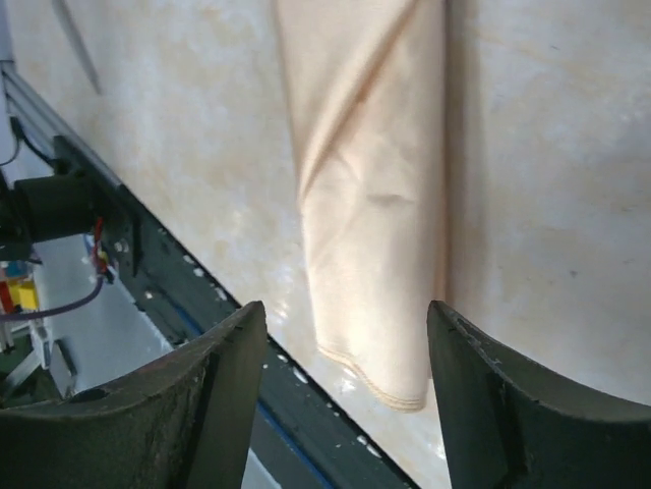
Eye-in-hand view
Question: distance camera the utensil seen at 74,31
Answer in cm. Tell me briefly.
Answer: I'd estimate 42.1 centimeters.

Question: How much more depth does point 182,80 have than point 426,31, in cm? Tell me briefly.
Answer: Roughly 14.9 centimeters.

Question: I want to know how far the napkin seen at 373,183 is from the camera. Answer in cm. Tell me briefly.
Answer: Its depth is about 18.8 centimeters.

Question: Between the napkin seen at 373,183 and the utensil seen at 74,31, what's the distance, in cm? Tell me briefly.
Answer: I get 38.2 centimeters.

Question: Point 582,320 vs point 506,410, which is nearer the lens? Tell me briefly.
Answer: Point 506,410 is closest.

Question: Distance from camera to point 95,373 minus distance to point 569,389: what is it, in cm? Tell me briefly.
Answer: It's 62.1 centimeters deeper.

